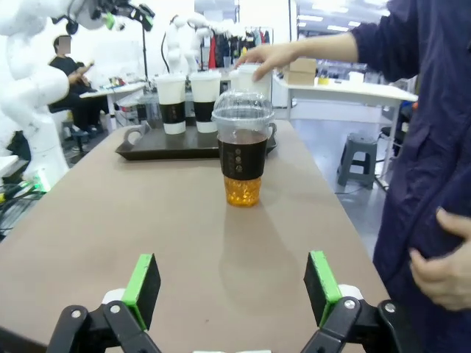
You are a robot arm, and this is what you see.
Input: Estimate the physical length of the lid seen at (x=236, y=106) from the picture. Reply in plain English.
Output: Judging from the image, the lid seen at (x=236, y=106) is about 8.0 centimeters long.
